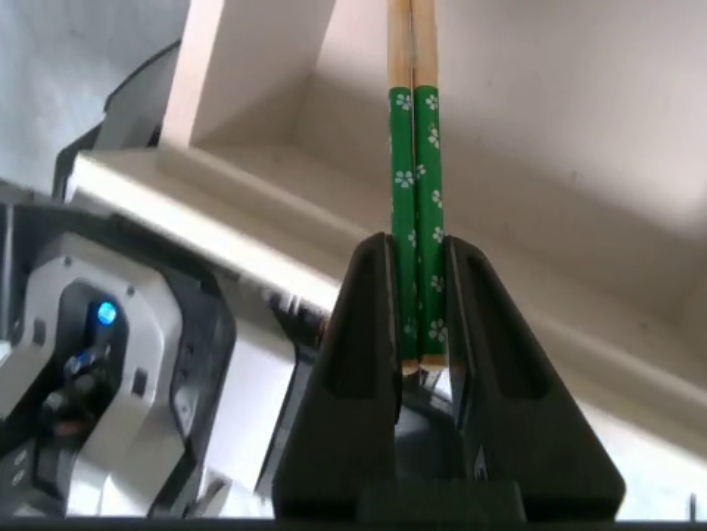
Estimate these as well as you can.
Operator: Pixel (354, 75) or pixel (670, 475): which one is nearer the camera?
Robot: Pixel (670, 475)
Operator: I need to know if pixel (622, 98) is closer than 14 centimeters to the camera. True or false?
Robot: False
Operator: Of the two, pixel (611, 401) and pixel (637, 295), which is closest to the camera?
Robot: Pixel (611, 401)
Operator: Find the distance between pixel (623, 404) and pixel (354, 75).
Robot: Around 28.8 centimeters
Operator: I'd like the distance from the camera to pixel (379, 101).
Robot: Around 36.7 centimeters
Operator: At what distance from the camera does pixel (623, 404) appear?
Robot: Around 22.0 centimeters
